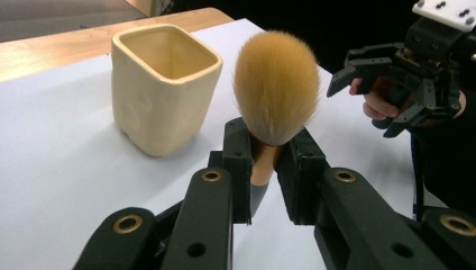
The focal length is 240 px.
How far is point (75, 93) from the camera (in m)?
0.294
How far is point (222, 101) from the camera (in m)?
0.379
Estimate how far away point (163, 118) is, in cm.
22.3
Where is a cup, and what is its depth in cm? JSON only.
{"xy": [165, 65], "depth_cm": 28.4}
